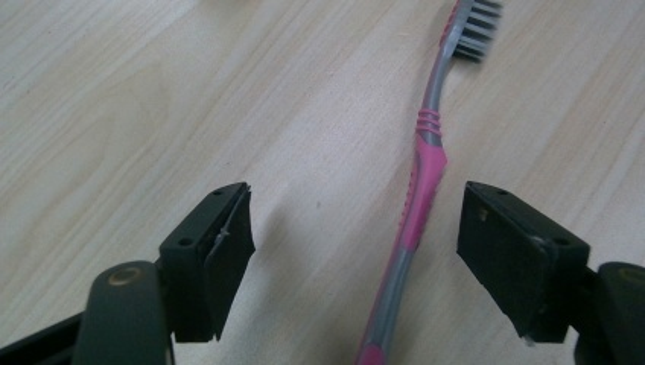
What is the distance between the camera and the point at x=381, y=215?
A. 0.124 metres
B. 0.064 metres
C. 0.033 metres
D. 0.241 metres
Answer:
A. 0.124 metres
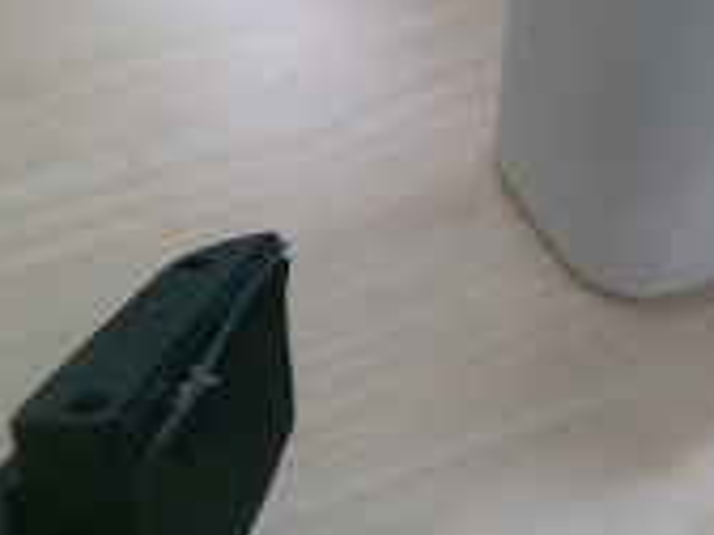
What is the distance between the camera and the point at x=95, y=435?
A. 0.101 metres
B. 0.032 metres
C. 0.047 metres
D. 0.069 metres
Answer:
D. 0.069 metres
